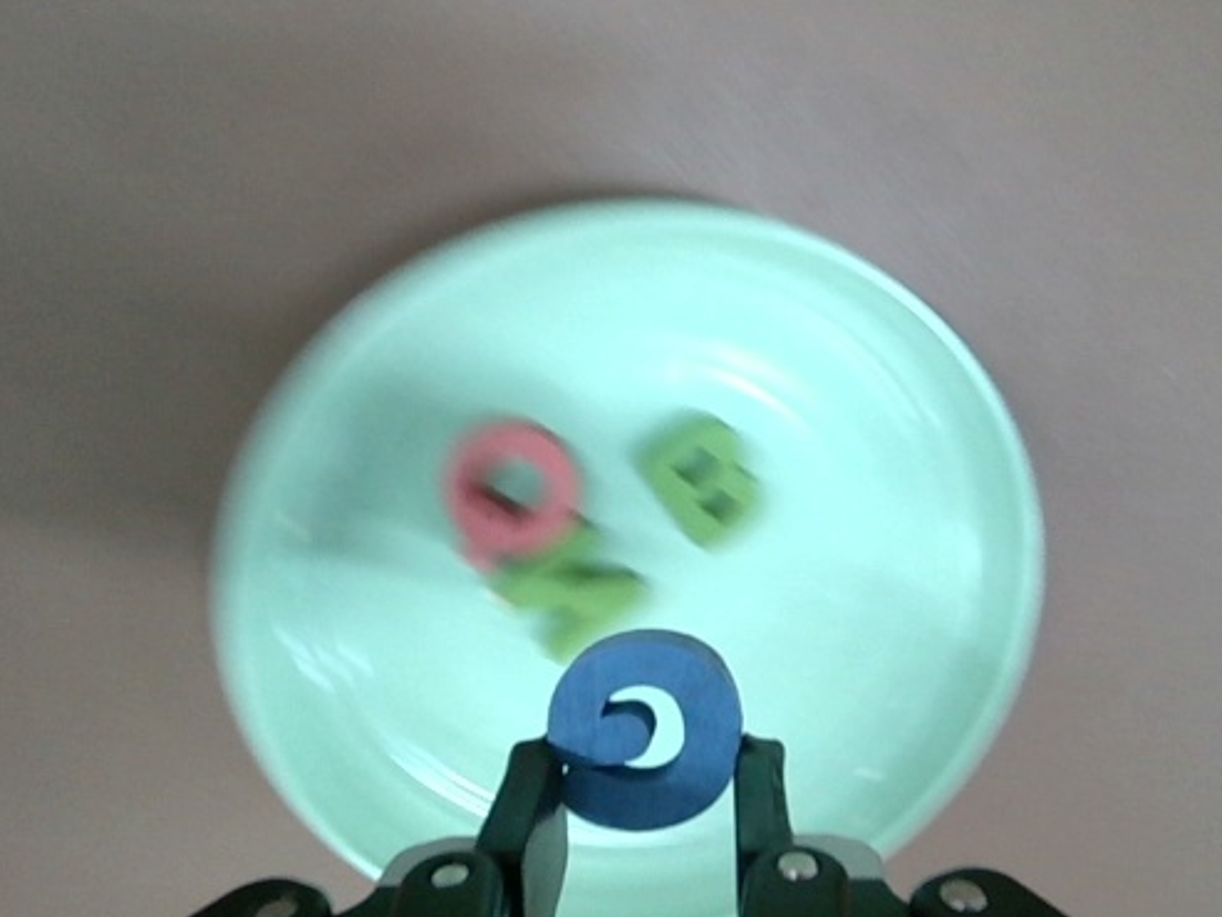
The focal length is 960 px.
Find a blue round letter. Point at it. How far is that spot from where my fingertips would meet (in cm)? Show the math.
Where the fingertips would meet: pixel (646, 791), depth ≈ 16.4 cm
Blue round letter: pixel (645, 729), depth ≈ 14.8 cm
Forward = object depth - fingertip depth = 14.8 - 16.4 = -1.6 cm
Right of the fingertips ≈ 0.1 cm
Down from the fingertips ≈ -1.5 cm
Total distance = √(forward² + right² + down²) = √((-1.6)² + 0.1² + (-1.5)²) = 2.2 cm
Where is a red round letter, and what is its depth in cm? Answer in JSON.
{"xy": [516, 489], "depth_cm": 23.5}
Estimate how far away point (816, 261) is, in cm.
21.6
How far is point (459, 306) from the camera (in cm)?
21.1
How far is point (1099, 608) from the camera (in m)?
0.282
